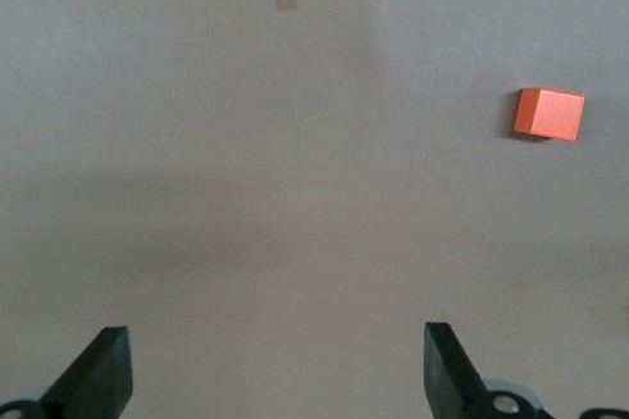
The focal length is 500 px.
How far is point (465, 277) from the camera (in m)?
0.580
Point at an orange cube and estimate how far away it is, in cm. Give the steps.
Location: (548, 113)
Edges: (545, 138), (553, 90)
Size in the image = √((553 - 545)² + (138 - 90)²) = 49 px
True size ≈ 5.0 cm
Distance = focal length · true size / size in the image = 500 · 5.0 / 49 = 51.0 cm
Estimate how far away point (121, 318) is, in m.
0.594
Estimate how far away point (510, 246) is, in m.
0.575
